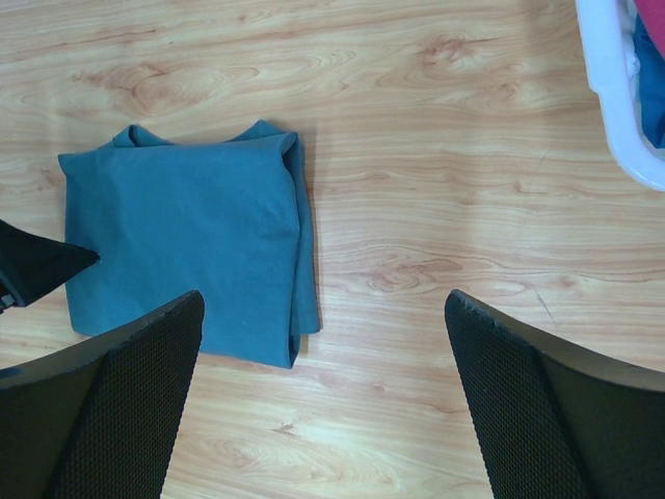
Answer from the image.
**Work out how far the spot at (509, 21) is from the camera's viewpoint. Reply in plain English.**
From the look of it, the spot at (509, 21) is 307mm from the camera.

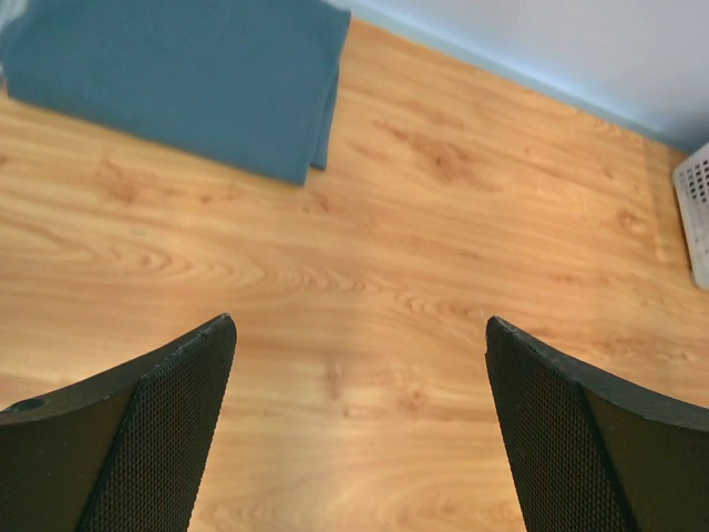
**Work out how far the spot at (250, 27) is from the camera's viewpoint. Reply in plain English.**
From the look of it, the spot at (250, 27) is 432mm from the camera.

